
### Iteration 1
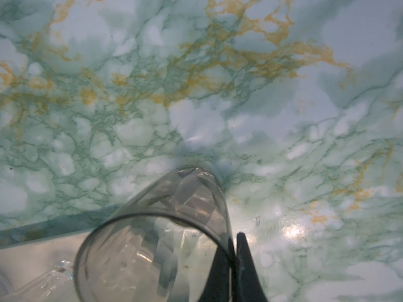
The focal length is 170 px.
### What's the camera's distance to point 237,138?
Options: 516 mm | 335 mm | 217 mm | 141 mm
141 mm


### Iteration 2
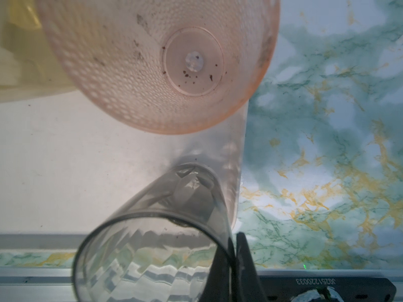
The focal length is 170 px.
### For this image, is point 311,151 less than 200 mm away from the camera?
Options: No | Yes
Yes

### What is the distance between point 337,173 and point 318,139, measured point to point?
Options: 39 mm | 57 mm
39 mm

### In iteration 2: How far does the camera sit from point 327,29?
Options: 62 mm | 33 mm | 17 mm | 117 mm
117 mm

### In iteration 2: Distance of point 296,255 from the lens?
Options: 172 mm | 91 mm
172 mm

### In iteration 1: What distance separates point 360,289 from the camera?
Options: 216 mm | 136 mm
136 mm

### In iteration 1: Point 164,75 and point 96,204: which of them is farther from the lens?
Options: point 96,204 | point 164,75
point 96,204

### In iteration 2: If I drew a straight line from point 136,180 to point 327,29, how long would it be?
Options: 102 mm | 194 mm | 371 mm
194 mm

